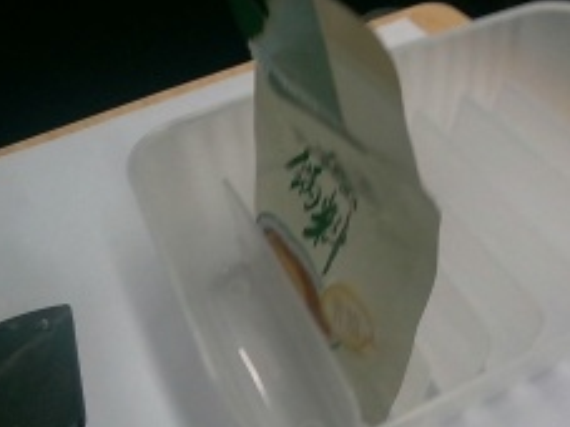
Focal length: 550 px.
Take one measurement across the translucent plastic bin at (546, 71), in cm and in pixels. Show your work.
Actual size ≈ 16.2 cm
Edges: (413, 43), (547, 368)
Size in the image = sqrt((547 - 413)^2 + (368 - 43)^2) = 352 px
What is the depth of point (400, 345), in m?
0.173
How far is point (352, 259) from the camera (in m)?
0.180
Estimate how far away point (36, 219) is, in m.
0.331
